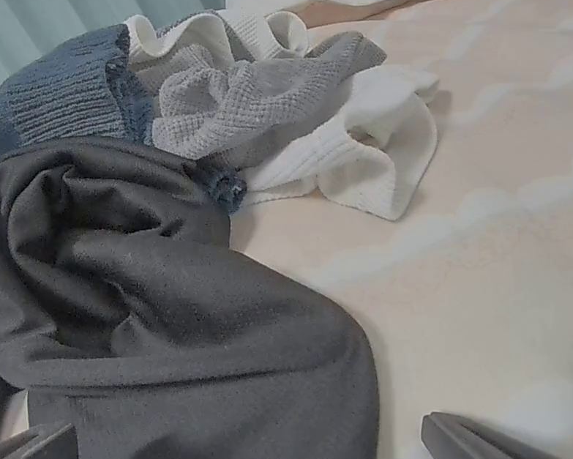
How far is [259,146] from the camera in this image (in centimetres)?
18.1

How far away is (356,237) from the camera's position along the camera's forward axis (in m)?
0.157

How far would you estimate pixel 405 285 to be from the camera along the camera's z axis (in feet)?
0.429

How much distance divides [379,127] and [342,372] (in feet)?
0.348

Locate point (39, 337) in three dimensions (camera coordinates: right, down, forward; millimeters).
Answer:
(-93, 41, 123)

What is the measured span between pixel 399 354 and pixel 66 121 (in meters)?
0.190

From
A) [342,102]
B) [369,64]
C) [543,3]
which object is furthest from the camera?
[543,3]

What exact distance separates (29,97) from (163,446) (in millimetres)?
186

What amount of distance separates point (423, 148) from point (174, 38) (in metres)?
0.164

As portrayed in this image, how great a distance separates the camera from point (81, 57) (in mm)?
176

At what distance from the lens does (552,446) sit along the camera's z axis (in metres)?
0.076

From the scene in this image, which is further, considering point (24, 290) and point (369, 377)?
point (24, 290)

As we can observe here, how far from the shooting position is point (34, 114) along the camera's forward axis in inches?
6.79

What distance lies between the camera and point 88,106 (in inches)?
6.90

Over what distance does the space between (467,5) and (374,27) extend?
3.79 inches

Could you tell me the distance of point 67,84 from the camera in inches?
6.77

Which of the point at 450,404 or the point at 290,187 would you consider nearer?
the point at 450,404

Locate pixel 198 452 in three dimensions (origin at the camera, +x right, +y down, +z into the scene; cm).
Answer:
(-2.4, 6.5, 9.8)

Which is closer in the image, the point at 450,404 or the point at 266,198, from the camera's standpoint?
the point at 450,404

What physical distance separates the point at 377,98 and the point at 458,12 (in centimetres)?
23.2

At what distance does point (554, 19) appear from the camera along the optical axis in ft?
0.796

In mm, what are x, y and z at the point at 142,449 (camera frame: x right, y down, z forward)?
(-43, 68, 101)

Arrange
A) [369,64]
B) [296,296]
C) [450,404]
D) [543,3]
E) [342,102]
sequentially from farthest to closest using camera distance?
[543,3] → [369,64] → [342,102] → [296,296] → [450,404]
